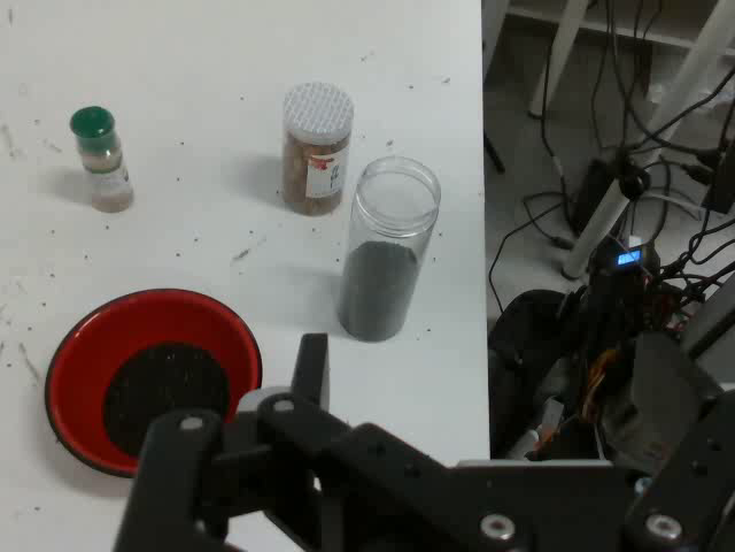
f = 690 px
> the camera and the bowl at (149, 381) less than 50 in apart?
Yes
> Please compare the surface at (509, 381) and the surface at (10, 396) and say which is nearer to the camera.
The surface at (10, 396)
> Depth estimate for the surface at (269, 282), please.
25.8 in
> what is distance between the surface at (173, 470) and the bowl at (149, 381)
18.9 in
